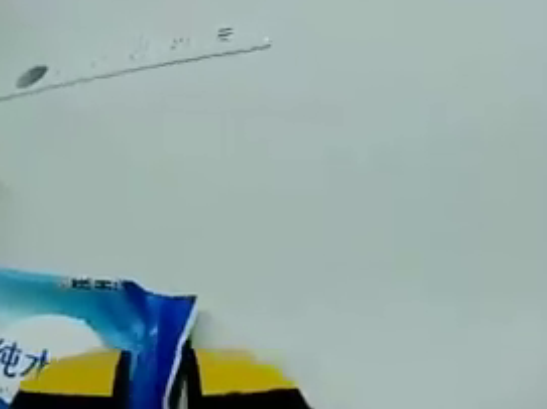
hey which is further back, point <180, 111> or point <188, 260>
Point <180, 111>
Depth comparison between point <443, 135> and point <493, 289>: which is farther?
Point <443, 135>
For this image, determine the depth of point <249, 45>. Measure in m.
Roughly 0.339 metres
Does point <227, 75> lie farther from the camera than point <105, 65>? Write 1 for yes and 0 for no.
0
